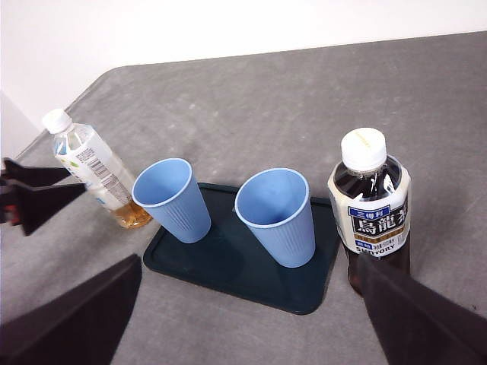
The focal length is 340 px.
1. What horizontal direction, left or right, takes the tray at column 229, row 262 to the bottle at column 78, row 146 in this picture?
left
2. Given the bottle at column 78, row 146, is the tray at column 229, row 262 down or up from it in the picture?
down
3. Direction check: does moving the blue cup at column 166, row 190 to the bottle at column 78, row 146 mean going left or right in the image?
left
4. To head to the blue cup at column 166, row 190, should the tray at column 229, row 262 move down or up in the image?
up
